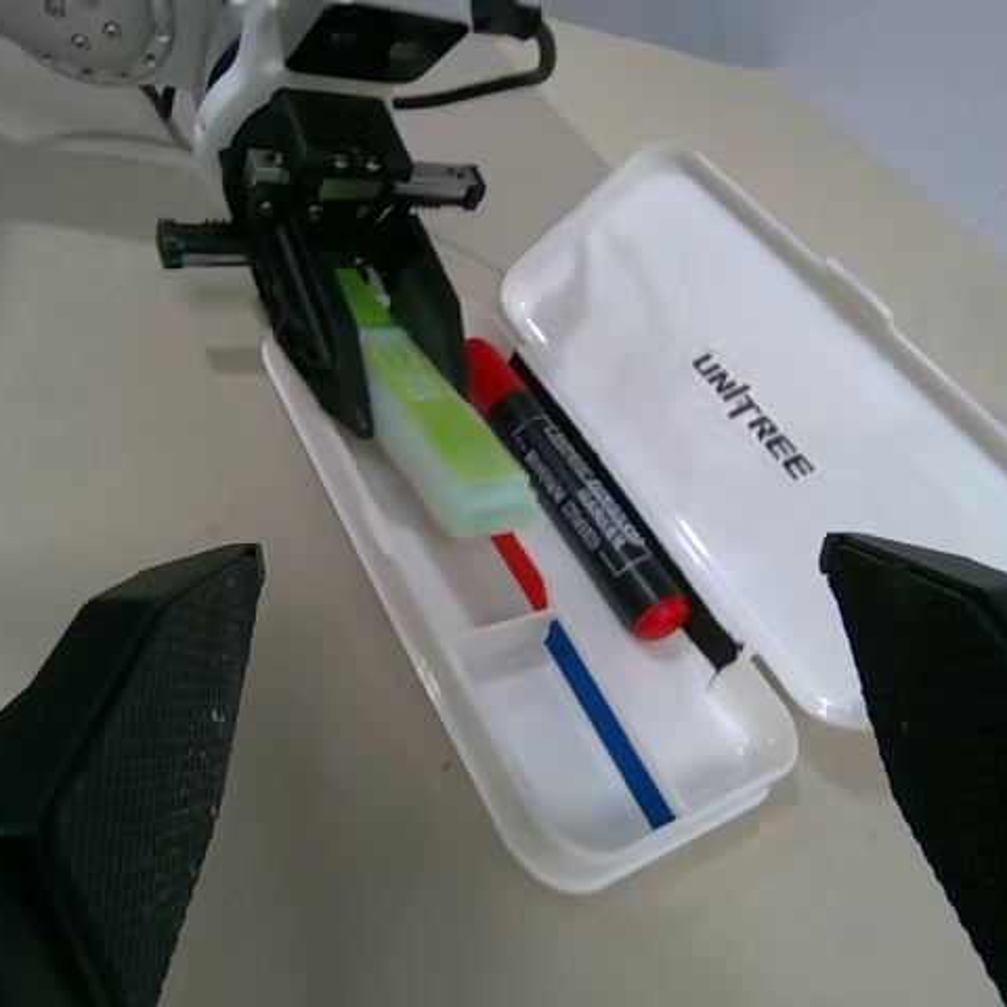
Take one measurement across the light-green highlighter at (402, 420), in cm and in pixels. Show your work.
Real span ≈ 2.8 cm
Edges: (376, 440), (450, 384)
Span in the image = √((450 - 376)² + (440 - 384)²) = 93 px
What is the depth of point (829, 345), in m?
0.26
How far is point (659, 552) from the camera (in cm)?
24.9
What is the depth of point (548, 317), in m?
0.30
